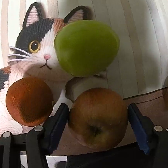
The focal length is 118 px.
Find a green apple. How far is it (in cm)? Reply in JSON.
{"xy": [86, 47], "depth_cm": 8.9}
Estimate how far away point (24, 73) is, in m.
0.133
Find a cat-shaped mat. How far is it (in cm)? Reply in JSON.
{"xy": [32, 40], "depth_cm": 12.9}
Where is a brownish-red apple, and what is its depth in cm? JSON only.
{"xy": [98, 118], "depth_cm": 8.6}
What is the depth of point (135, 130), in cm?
8.7
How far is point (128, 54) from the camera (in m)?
0.140
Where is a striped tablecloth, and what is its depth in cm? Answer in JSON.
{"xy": [134, 7], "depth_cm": 13.2}
